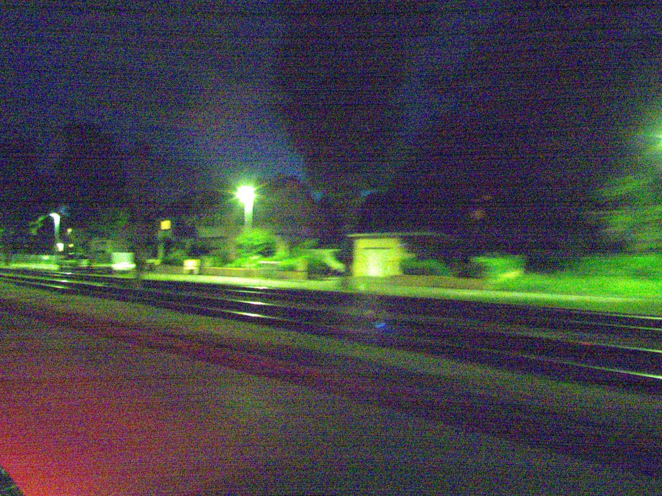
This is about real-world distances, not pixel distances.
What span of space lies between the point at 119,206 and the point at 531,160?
101ft

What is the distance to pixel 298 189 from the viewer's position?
44.9m

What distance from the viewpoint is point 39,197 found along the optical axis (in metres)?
43.2

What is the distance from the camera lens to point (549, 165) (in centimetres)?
3103

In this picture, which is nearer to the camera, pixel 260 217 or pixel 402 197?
pixel 260 217

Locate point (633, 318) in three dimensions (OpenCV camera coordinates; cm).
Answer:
(701, 161, 1011)

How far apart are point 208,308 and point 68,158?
2464cm

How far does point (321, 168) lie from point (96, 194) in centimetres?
2179

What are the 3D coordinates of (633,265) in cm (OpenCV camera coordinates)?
(1438, 84, 2072)

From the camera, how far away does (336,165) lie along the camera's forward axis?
15678 millimetres

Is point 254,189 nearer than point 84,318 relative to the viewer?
No

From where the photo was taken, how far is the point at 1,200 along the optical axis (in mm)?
39527

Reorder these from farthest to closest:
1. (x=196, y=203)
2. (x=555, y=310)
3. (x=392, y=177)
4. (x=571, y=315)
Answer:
(x=196, y=203) → (x=392, y=177) → (x=555, y=310) → (x=571, y=315)

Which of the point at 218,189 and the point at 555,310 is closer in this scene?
the point at 555,310

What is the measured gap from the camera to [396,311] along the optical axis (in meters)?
11.4

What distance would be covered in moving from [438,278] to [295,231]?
22.3m

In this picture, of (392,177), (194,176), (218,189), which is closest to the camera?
(392,177)

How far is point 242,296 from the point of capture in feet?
49.6

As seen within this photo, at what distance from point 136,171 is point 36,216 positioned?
34.4 m

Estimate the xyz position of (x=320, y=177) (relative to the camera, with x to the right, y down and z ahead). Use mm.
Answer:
(-440, -2635, 15854)

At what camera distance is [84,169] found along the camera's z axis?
2908cm

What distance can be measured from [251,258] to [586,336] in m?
26.4

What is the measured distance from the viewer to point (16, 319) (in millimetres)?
9758
